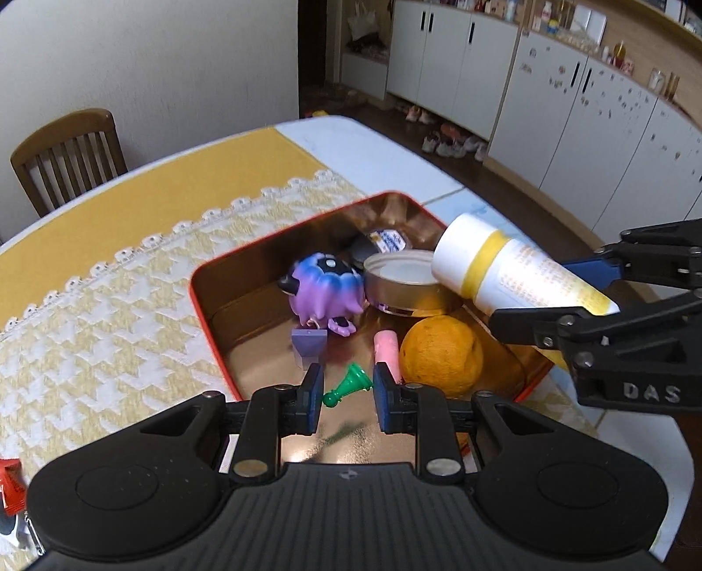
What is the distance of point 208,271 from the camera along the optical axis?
205mm

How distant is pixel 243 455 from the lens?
0.063 m

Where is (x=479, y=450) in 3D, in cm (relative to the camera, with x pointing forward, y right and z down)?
(7.8, 3.6, 4.3)

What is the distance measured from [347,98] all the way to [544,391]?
266.6 cm

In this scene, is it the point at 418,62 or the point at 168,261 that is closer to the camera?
the point at 168,261

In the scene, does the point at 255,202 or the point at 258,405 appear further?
the point at 255,202

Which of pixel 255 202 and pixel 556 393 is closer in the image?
pixel 556 393

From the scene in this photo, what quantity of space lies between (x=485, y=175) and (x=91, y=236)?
2.007m

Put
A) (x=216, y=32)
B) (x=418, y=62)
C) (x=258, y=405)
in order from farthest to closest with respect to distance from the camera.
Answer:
(x=418, y=62)
(x=216, y=32)
(x=258, y=405)

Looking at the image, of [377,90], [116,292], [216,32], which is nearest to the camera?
[116,292]

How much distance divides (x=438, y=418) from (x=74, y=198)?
1194 mm

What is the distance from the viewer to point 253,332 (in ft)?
0.787

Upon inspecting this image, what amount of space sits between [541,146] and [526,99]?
0.280 metres

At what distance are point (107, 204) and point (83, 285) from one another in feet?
0.462

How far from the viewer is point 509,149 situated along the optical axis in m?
1.660

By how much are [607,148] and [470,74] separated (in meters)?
0.930

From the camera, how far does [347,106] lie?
7.693ft

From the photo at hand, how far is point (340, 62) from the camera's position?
242.0 centimetres

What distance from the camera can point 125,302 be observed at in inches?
9.86

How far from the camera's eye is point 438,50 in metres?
1.644

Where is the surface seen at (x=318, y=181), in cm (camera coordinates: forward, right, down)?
(36.7, -3.3, -13.0)

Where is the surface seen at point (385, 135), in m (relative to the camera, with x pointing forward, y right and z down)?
(2.038, 0.260, -1.060)

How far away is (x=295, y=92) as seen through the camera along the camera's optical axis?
1.104 meters
